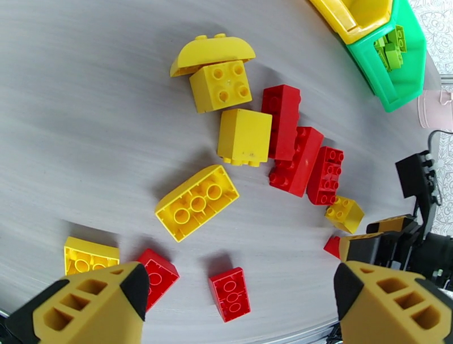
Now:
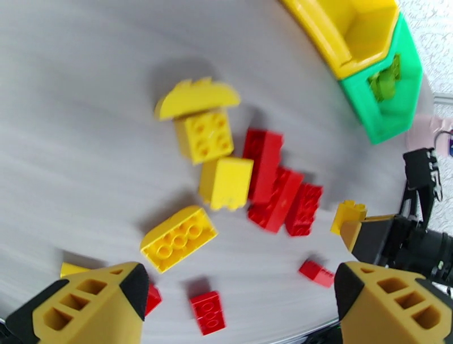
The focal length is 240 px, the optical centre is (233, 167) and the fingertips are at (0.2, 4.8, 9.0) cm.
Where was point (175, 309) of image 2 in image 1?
[193, 292]
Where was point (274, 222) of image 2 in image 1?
[297, 185]
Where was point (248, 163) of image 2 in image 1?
[268, 115]
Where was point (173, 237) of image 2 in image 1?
[191, 199]
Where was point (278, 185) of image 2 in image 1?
[299, 144]
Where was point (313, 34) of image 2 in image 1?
[317, 3]
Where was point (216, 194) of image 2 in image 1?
[237, 146]
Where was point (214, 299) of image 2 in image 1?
[237, 276]
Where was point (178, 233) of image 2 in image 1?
[196, 195]
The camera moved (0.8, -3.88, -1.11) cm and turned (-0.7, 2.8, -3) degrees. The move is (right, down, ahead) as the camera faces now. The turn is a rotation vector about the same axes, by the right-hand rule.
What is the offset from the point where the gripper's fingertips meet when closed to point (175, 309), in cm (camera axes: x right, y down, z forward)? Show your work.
In image 1: (193, 292)
Lens distortion: too large to triangulate
Depth by eye ≈ 22.4 cm
Right of the camera ≈ -6.6 cm
Down from the camera ≈ 16.0 cm
Offset = (right, down, depth) - fingertips = (-6.6, 16.0, 22.4) - (0.2, 4.8, 9.0) = (-6.8, 11.2, 13.4) cm
Between the fingers? no
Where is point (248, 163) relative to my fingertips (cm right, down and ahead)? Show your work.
In image 1: (268, 115)
Lens distortion: small
Corrected for the turn = (268, 115) rotated by (0.7, -2.8, 3) degrees = (259, 114)
Disparity in y = 114 - 163 = -49 px
Pixels from centre = 114 - 167 = -53 px
Depth = (focal length × move down - pixels from centre × move ahead) / disparity = (240 × (-3.88) - (-53) × (-1.11)) / (-49) = (-931.2 - 58.83) / (-49) = -990.03 / (-49) = 20.2 cm
Right of the camera = (x - centre x) × depth / focal length = (248 - 233) × 20.2 / 240 = 1.3 cm
Down from the camera = (y - centre y) × depth / focal length = (163 - 167) × 20.2 / 240 = -0.3 cm
Offset = (right, down, depth) - fingertips = (1.3, -0.3, 20.2) - (0.2, 4.8, 9.0) = (1.1, -5.1, 11.2) cm
Between the fingers? no
